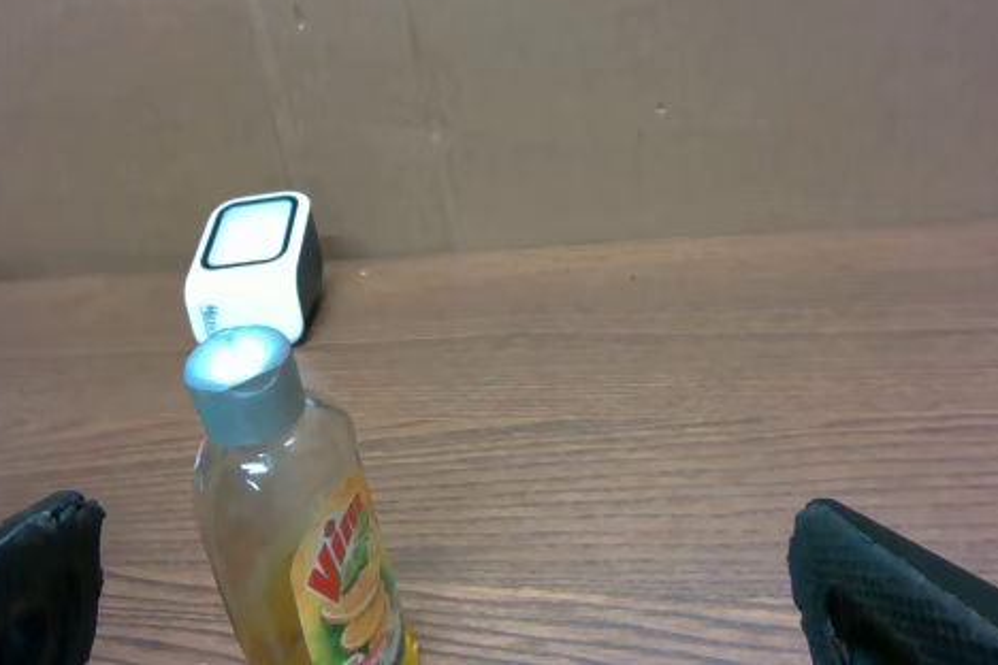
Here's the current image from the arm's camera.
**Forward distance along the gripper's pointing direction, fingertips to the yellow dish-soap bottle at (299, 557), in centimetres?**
Approximately 8.8 cm.

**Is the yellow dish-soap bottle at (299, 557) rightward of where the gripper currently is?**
No.

